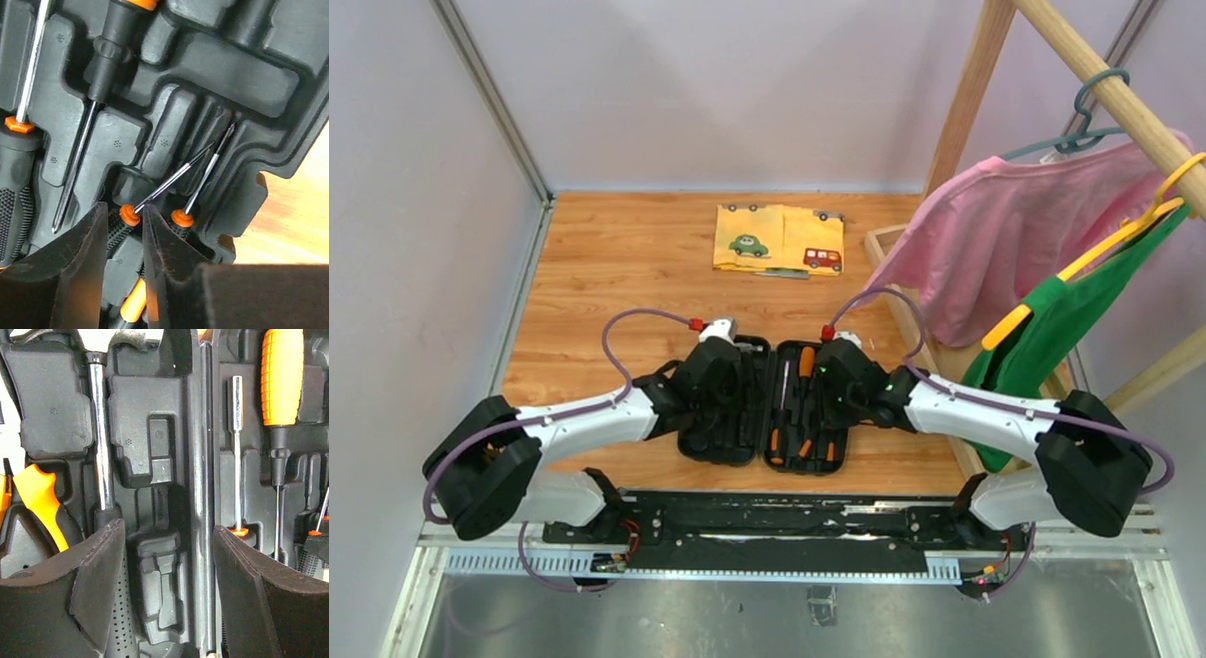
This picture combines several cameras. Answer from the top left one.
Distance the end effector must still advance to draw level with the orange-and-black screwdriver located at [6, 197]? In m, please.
~0.016 metres
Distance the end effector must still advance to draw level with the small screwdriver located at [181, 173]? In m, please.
~0.007 metres
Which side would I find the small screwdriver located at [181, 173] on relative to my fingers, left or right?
Right
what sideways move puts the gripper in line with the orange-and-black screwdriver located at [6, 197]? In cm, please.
Left 6.6 centimetres
